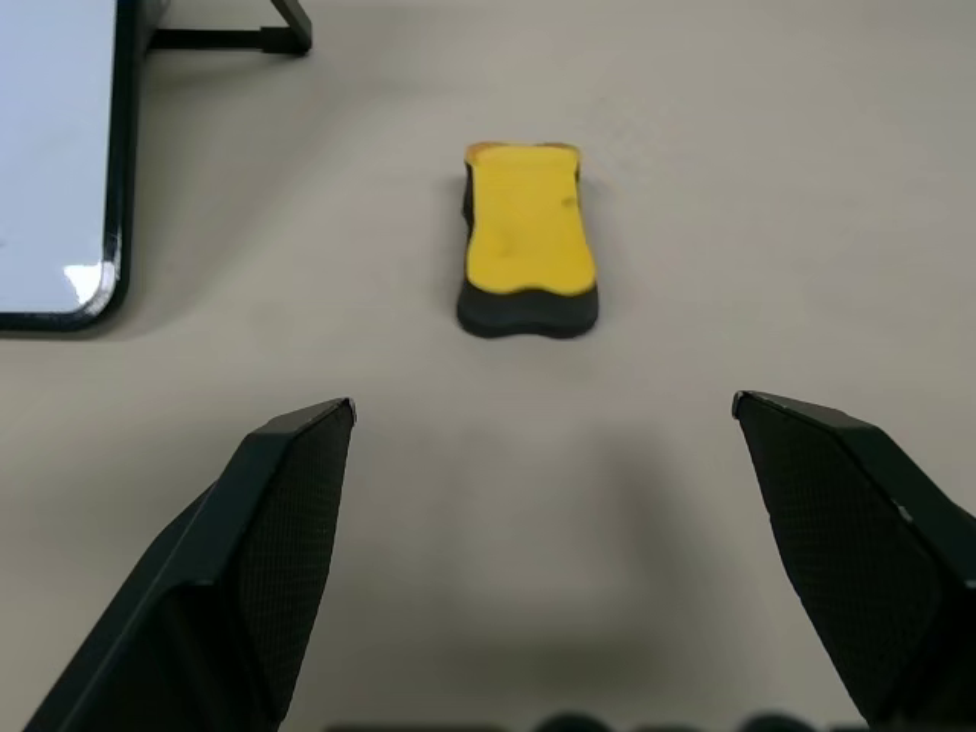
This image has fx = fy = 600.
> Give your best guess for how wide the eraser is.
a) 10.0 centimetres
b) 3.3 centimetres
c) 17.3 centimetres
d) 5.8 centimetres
b
